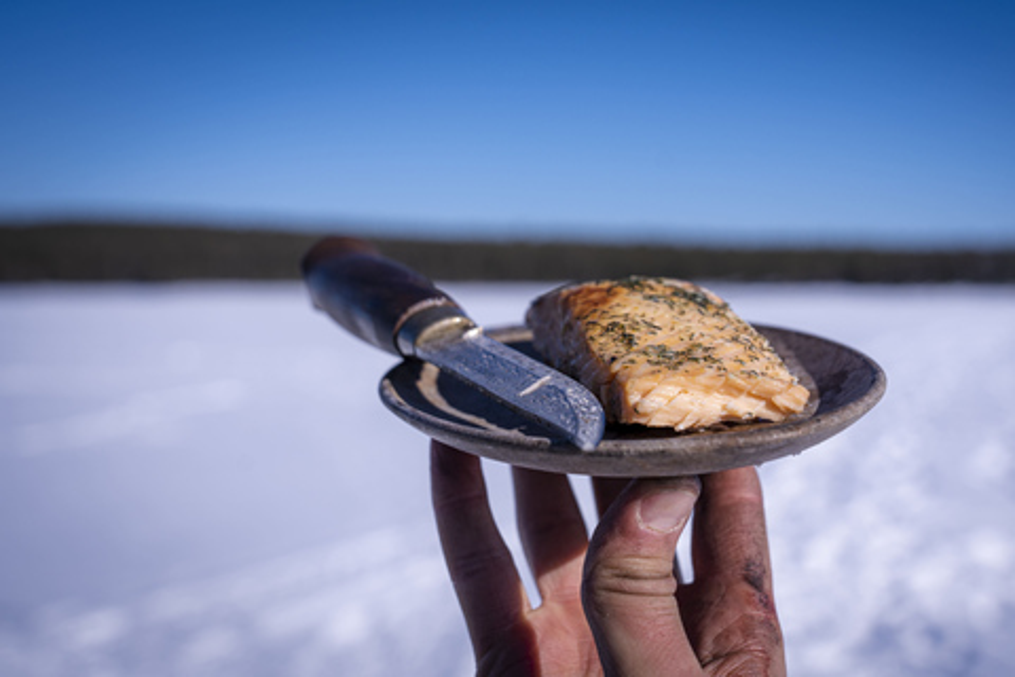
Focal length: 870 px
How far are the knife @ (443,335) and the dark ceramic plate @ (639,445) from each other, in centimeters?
9.9cm
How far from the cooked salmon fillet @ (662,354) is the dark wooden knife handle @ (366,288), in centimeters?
11.5cm
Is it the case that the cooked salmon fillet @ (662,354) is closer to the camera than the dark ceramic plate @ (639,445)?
no
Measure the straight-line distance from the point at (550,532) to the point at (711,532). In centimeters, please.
7.4cm
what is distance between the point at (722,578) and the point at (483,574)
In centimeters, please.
8.3cm
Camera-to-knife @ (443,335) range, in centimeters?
29.9cm
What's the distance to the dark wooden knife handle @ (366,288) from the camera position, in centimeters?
32.2cm
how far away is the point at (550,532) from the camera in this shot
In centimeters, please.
35.6cm
